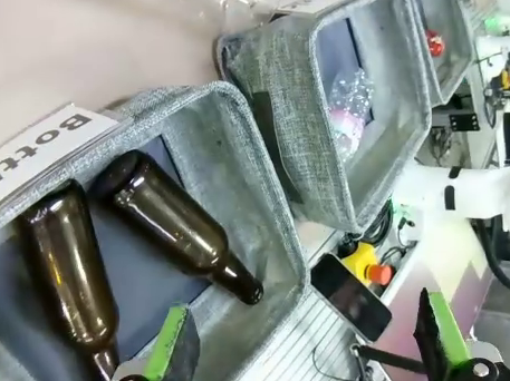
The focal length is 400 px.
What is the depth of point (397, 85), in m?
0.56
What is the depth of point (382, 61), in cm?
54.3
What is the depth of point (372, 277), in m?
0.75
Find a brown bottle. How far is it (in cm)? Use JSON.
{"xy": [162, 212], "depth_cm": 30.5}
